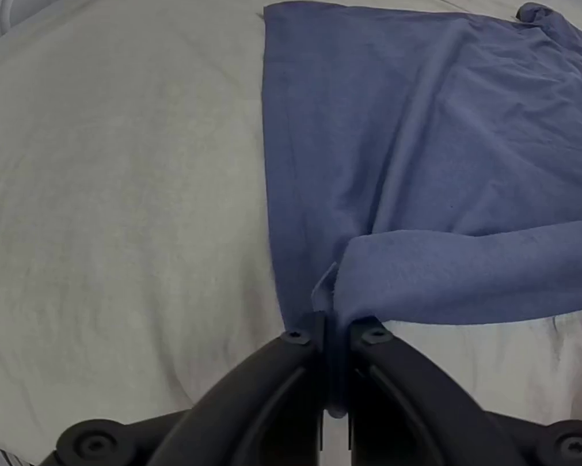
Between the spot at (231, 110) and the spot at (361, 181), the nearer to the camera turns out to be the spot at (361, 181).
With the spot at (480, 282) set to zero depth, the spot at (149, 224) sits at 60 mm.
Comparing the spot at (208, 440) with the spot at (202, 98), the object at greater depth is the spot at (202, 98).
The depth of the spot at (489, 199) is 177 mm.
